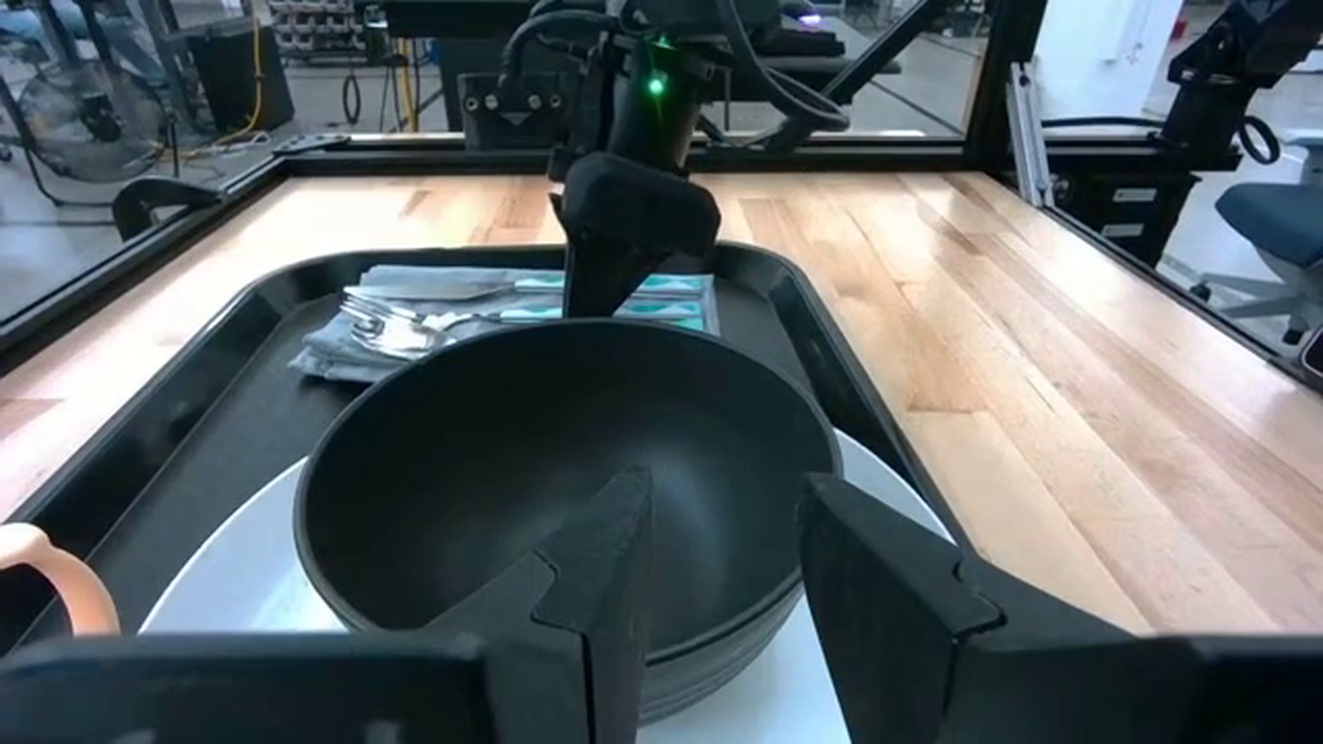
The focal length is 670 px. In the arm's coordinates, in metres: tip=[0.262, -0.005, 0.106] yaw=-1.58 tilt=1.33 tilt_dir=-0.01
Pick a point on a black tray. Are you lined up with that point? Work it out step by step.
Black tray: at (228, 416)
Spot straight below the gripper: below the image
Offset right in the image ≈ -0.242 m
Offset up in the image ≈ 0.198 m
Image right, in the arm's axes = (cos(yaw), sin(yaw)) = (cos(-1.58), sin(-1.58)) = (-0.009, -1.000)
Image up, in the arm's axes = (-sin(yaw), cos(yaw)) = (1.000, -0.009)
Move = offset right × image right + offset up × image up = -0.242 × (-0.009, -1.000) + 0.198 × (1.000, -0.009) = (0.200, 0.240) m
New position = tip + move = (0.262, -0.005) + (0.200, 0.240) = (0.462, 0.235) m
Distance to move = √(0.200² + 0.240²) = 0.312 m
Lined up (within 0.02 m)? 0.312 ≥ 0.02, so no
